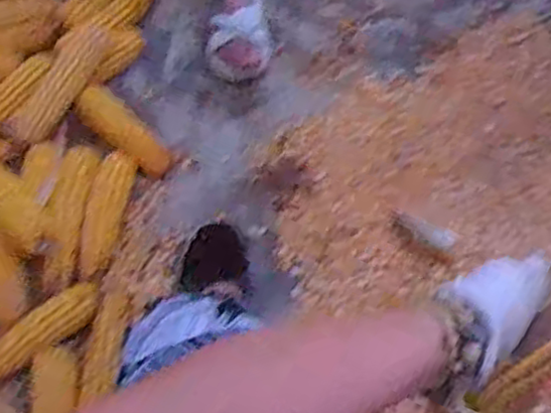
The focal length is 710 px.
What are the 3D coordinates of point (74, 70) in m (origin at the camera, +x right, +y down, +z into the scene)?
(-0.299, -0.203, 1.057)

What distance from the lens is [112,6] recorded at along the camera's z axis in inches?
45.01

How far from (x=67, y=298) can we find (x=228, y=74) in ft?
1.40

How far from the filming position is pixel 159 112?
1.07 meters

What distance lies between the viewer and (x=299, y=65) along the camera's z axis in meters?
1.10

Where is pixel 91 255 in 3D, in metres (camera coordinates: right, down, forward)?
(-0.239, 0.063, 0.923)

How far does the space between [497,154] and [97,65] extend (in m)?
0.60

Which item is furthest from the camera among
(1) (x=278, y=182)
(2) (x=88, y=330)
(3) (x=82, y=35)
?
(3) (x=82, y=35)

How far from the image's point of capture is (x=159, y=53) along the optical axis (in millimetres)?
1114

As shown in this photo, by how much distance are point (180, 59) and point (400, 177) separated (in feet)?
1.30

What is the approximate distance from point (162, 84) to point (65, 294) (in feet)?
1.23

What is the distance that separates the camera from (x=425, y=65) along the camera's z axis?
3.554 ft

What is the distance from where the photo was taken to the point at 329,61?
110.1 centimetres

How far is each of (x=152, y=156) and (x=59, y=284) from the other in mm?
221

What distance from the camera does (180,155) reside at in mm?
1025

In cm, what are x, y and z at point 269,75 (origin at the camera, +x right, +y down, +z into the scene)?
(-0.9, -20.3, 109.3)

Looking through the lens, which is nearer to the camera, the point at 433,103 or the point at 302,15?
the point at 433,103

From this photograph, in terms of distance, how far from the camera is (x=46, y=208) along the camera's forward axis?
924 millimetres

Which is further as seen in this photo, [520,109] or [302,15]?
[302,15]

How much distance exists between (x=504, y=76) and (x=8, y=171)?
2.390 ft

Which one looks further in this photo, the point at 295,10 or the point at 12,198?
the point at 295,10

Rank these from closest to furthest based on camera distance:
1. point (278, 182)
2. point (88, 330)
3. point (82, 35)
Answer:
1. point (88, 330)
2. point (278, 182)
3. point (82, 35)

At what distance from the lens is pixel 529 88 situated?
1.04 meters
